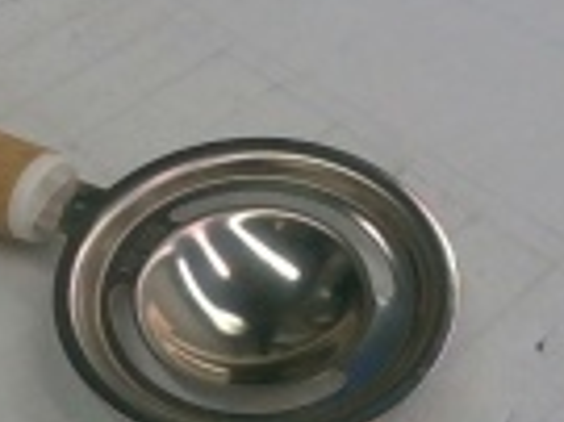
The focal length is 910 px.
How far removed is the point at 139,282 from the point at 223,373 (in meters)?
0.025

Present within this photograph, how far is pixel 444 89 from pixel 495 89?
0.011 m

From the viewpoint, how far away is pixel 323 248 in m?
0.179

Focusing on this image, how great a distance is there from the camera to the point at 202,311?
171 millimetres

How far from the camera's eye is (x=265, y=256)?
0.178m

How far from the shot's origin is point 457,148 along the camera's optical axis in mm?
210

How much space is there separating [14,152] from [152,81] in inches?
2.18

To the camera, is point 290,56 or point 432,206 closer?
point 432,206

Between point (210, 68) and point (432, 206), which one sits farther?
point (210, 68)

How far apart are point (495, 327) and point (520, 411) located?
0.061 ft

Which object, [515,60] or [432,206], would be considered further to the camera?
[515,60]

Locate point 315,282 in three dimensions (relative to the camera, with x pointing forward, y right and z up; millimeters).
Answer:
(175, 6, -14)

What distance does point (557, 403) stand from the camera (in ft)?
0.541

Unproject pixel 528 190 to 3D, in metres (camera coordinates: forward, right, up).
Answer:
(0.202, 0.051, 0.004)

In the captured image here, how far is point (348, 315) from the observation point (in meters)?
0.171

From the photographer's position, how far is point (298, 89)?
223mm

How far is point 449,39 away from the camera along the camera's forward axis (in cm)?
23.8

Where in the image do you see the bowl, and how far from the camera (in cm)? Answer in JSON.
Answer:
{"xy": [256, 290], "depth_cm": 17.4}
